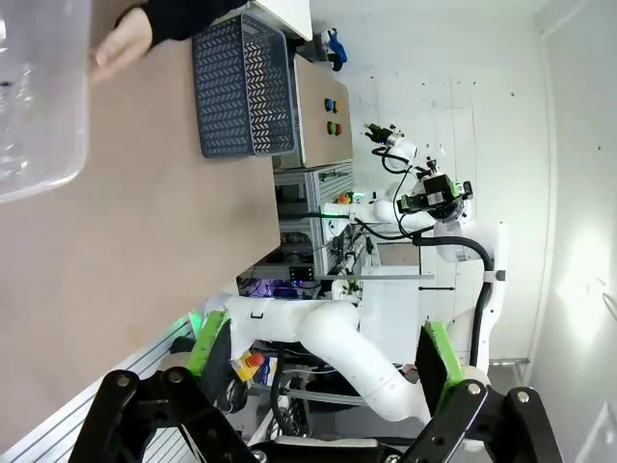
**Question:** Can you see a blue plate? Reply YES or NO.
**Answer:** NO

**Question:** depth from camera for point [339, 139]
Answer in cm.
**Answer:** 249.4 cm

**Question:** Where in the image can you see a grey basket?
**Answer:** [242, 87]

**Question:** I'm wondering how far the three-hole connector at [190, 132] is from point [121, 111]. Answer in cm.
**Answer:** I can't see the three-hole connector here.

